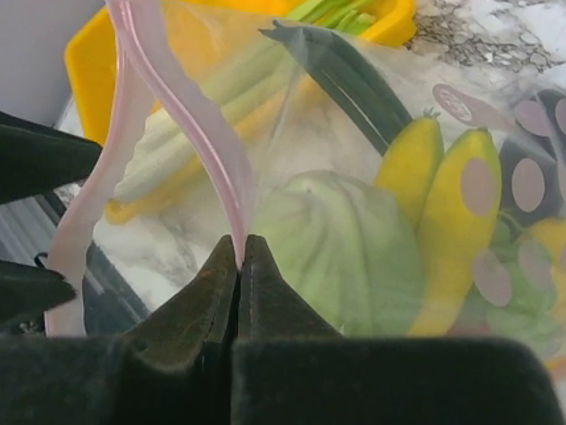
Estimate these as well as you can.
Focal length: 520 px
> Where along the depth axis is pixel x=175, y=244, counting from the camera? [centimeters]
57.5
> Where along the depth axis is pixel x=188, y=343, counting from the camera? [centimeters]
7.4
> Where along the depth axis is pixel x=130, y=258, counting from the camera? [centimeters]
61.1
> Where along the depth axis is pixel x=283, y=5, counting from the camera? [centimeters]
51.8
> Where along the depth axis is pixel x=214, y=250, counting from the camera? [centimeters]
12.7
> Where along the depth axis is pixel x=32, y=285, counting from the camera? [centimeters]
16.8
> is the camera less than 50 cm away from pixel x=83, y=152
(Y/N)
Y
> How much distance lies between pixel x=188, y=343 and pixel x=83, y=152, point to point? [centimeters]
16.1
